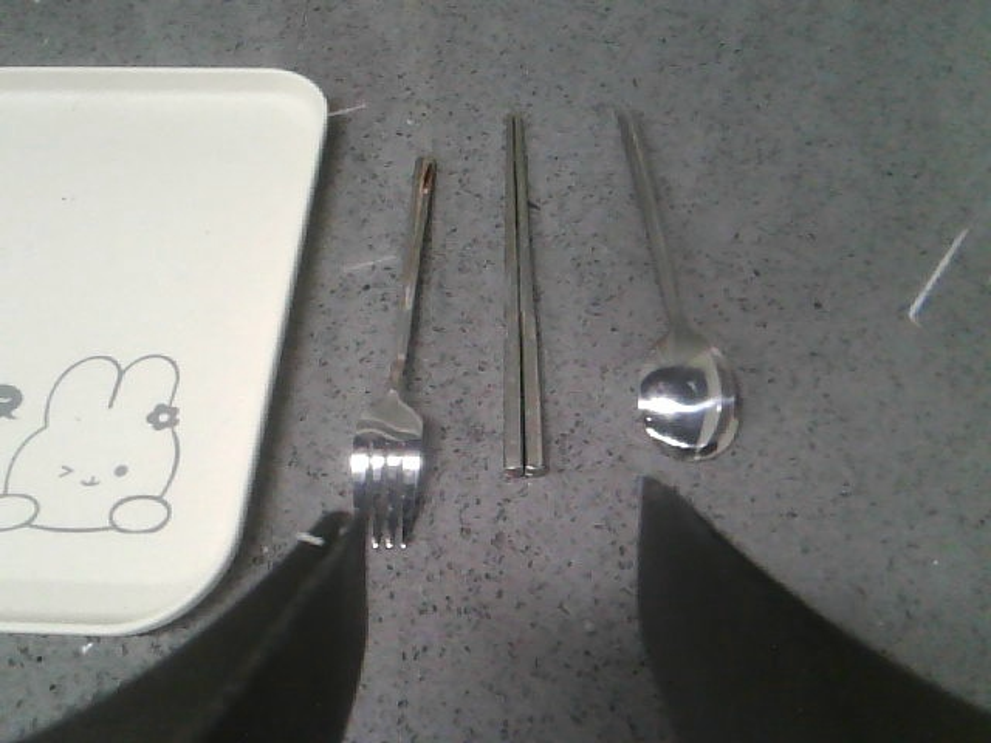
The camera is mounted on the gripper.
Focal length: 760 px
Say how far the tool tip is from the spoon. I'd put it at 181 millimetres.
